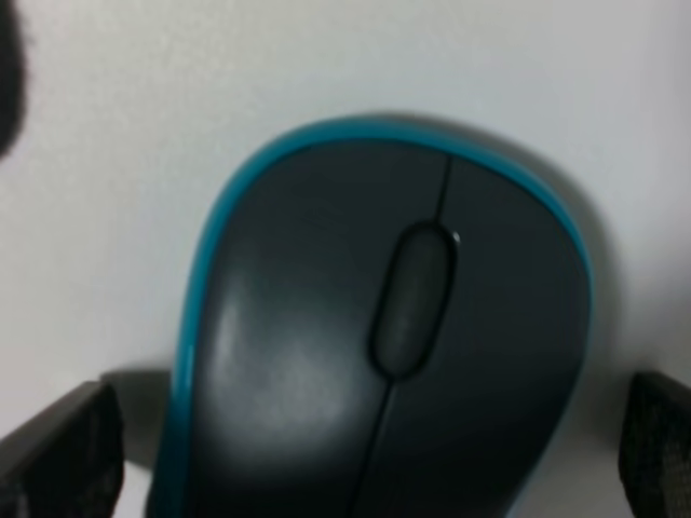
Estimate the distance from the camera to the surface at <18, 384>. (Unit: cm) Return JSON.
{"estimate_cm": 11.8}
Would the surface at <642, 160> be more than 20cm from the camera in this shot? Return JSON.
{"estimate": false}
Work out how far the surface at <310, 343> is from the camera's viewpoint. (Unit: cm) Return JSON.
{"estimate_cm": 8.6}
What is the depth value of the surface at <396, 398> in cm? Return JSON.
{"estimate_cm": 8.8}
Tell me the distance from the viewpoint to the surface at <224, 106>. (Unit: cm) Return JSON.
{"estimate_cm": 9.6}
